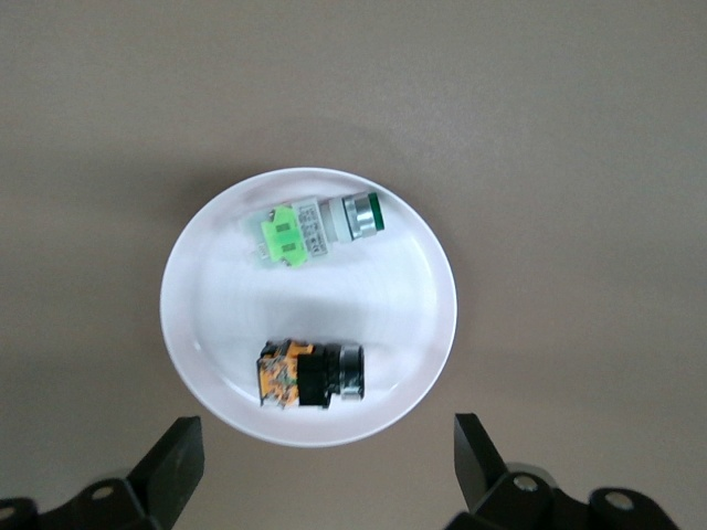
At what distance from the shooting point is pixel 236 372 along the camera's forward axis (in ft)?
0.96

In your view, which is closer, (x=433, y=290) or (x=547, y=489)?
(x=547, y=489)

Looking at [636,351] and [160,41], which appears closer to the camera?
[160,41]

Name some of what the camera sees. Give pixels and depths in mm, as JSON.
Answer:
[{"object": "switch", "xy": [306, 373], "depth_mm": 263}, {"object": "plate", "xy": [210, 315], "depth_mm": 282}]

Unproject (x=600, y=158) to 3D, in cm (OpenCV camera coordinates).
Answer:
(15.2, -6.7, 26.4)

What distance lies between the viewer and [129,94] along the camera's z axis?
249 mm

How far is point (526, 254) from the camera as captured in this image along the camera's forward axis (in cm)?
27.8

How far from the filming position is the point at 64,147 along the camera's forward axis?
255 mm

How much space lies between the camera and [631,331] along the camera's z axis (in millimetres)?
293

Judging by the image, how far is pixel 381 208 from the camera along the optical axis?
25.8 centimetres

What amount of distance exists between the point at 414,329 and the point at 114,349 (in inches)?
8.02

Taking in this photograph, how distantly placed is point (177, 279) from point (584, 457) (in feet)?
1.04

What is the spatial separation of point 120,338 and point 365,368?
166mm

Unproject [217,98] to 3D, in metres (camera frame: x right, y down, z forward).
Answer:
(-0.082, -0.099, 0.250)

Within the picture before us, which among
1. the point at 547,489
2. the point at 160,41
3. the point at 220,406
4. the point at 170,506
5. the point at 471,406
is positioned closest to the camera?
the point at 547,489

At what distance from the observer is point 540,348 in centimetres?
29.4

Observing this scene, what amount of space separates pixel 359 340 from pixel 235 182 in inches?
5.12

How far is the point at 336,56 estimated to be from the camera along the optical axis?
246 mm
